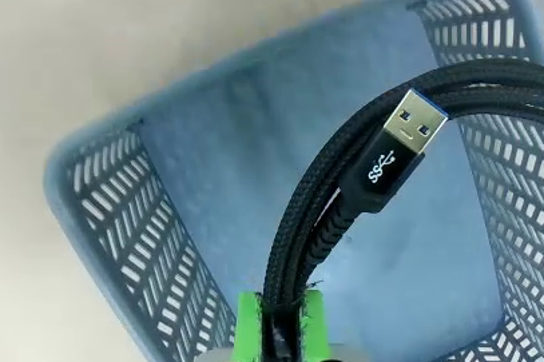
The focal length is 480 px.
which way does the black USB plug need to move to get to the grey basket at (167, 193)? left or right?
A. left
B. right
A. left
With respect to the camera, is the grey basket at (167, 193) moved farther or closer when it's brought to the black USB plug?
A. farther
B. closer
B. closer
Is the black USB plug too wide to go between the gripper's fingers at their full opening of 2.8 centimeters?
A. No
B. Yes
A. No
